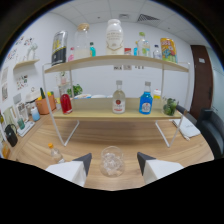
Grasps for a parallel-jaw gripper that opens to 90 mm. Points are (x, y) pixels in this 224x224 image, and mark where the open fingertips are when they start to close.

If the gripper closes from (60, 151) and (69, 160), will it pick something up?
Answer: No

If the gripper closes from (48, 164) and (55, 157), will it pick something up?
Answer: No

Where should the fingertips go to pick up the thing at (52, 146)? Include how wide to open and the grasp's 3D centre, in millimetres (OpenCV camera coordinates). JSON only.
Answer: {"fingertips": [[49, 153], [58, 148]], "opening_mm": 41, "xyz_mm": [-201, 132, 230]}

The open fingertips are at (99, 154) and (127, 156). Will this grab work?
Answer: Yes

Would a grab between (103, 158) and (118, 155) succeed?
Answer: No

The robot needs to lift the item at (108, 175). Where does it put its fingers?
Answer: [[97, 163], [127, 162]]

